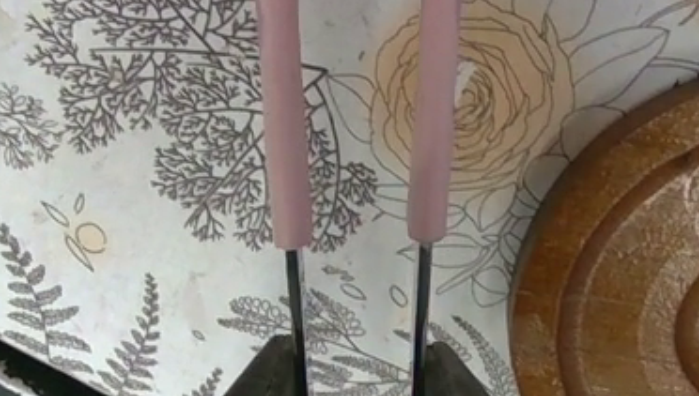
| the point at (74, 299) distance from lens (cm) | 19.3 |
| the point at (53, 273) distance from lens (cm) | 19.1 |
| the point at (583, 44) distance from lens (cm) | 15.9 |
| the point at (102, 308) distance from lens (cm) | 19.3 |
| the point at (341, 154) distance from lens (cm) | 17.3 |
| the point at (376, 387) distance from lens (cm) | 18.9 |
